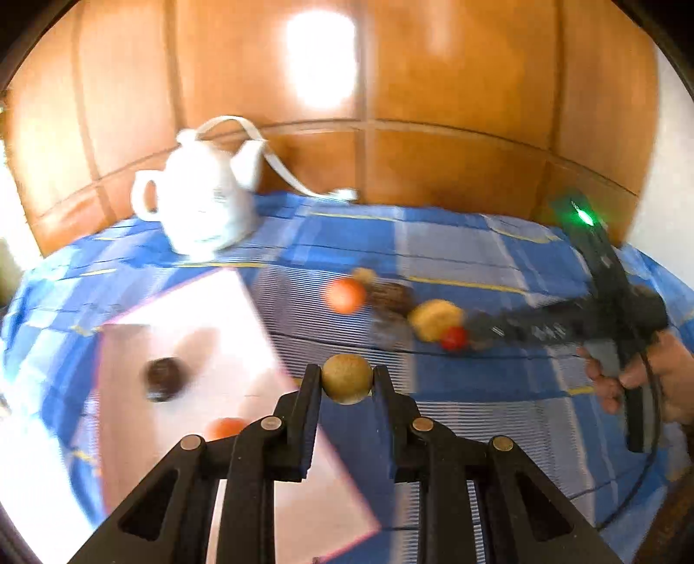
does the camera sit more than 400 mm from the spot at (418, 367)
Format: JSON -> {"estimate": false}
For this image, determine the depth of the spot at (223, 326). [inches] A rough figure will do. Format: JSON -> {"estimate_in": 10}
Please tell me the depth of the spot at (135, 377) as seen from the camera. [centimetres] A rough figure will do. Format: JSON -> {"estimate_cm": 21}
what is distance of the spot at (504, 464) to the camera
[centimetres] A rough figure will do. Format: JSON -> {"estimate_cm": 5}
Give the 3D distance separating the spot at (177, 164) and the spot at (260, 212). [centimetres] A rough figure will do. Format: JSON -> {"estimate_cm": 20}
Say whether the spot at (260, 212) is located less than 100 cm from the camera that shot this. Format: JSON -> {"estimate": true}
